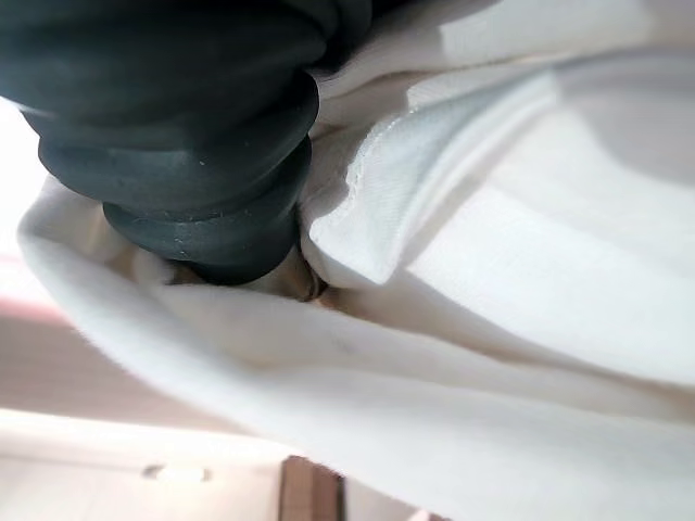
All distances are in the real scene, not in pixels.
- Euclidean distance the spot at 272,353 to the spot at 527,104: 6.8 centimeters.
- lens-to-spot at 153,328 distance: 6.5 centimeters.
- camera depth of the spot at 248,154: 5.2 centimeters.
